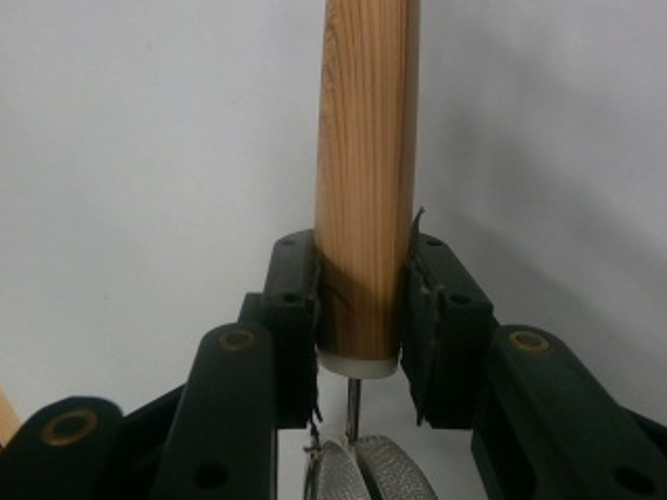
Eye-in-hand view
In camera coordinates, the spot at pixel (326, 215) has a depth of 0.095 m.
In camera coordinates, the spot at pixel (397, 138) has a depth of 0.092 m.
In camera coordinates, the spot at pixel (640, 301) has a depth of 0.126 m.
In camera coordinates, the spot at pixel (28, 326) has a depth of 0.174 m.
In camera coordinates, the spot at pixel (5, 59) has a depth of 0.194 m.
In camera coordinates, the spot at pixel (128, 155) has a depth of 0.172 m.
